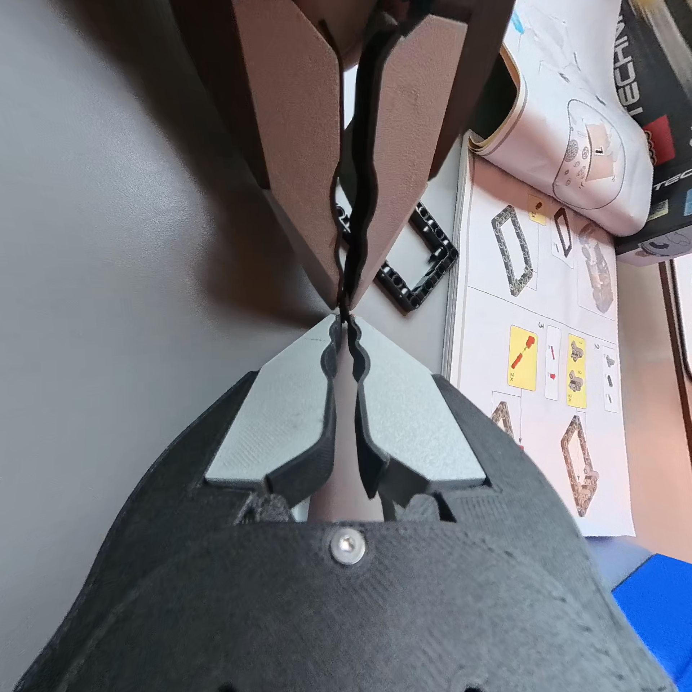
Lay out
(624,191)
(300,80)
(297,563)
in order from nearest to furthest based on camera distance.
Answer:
(297,563), (300,80), (624,191)

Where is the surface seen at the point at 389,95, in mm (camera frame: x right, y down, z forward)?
(13, -75, 87)

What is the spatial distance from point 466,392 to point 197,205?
176mm

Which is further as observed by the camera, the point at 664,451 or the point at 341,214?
the point at 664,451

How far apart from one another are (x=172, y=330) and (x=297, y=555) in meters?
0.106

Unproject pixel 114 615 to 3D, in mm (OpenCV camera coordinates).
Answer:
(-34, 39, 42)

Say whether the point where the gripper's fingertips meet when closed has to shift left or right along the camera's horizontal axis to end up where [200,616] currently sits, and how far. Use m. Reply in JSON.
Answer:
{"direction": "left", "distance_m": 0.021}

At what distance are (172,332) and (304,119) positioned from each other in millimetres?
93

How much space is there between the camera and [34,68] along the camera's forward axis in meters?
0.111

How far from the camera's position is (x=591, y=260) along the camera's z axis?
0.256m

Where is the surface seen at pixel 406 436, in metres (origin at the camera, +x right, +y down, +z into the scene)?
(0.016, 0.023, 0.074)

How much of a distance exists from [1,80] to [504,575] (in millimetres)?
212

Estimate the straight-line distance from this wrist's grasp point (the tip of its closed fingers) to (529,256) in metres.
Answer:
0.163

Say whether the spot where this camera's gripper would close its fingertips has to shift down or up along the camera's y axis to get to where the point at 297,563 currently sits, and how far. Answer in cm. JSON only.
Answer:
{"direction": "down", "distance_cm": 5.0}

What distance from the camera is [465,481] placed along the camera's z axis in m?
0.064

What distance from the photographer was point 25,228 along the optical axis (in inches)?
4.15

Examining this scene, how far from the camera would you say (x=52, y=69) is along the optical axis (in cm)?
11.4

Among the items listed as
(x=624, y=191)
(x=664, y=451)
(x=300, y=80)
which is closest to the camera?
(x=300, y=80)

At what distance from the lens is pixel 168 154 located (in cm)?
12.8

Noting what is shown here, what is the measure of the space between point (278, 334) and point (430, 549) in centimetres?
10.9

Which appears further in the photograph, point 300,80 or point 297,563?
point 300,80

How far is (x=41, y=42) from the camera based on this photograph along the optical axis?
0.371 feet

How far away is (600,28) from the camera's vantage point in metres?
0.270

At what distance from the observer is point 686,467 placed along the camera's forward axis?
30.3 cm

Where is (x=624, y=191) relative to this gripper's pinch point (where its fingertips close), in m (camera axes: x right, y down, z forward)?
(0.224, -0.110, 0.080)

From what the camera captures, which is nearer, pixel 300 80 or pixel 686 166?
pixel 300 80
